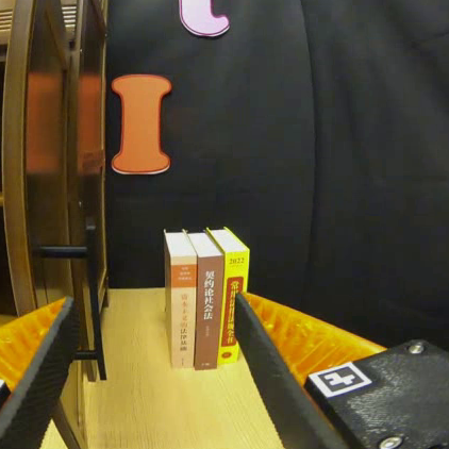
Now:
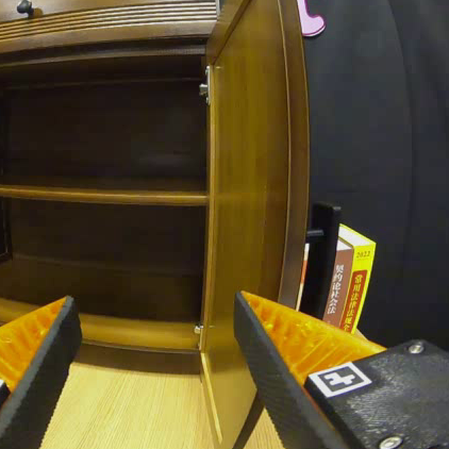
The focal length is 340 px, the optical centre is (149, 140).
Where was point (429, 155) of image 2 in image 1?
[335, 159]
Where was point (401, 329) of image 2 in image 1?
hidden
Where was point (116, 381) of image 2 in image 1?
hidden
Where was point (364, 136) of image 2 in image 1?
[264, 139]
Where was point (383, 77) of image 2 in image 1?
[288, 79]
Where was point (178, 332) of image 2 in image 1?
hidden
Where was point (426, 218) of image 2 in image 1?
[332, 221]
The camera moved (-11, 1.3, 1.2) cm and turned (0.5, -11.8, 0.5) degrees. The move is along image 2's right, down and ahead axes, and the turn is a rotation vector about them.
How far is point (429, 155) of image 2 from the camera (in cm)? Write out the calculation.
In image 1: (335, 159)
Lens distortion: too large to triangulate
Depth by eye ~ 79.7 cm
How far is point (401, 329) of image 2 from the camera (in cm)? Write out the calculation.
In image 1: hidden, so can't triangulate
Depth by eye ~ 74.9 cm
